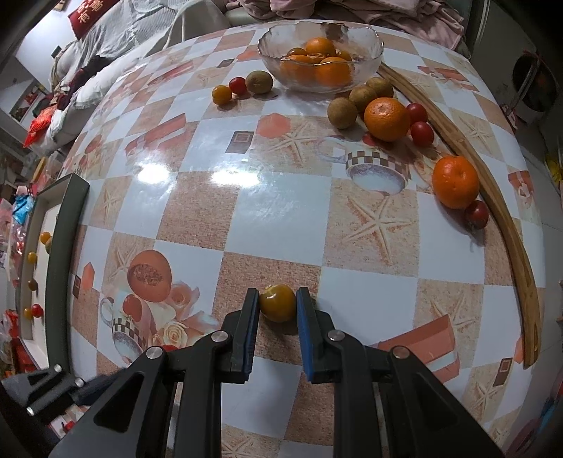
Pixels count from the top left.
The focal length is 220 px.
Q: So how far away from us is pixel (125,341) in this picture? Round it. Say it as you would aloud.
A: fourteen centimetres
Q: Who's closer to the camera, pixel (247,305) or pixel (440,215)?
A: pixel (247,305)
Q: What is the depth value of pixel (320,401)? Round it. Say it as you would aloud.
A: eleven centimetres
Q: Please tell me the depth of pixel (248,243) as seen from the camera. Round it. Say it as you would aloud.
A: fourteen centimetres
